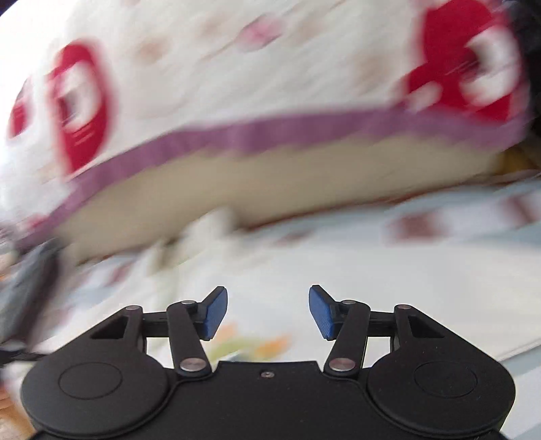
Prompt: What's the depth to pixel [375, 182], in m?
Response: It's about 0.344 m away.

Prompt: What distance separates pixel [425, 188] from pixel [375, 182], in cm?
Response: That's roughly 8.8 cm.

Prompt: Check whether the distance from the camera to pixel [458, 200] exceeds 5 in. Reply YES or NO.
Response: YES.

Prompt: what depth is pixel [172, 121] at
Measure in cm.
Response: Estimated at 31.2 cm.

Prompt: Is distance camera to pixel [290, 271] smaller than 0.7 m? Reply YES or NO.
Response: YES.

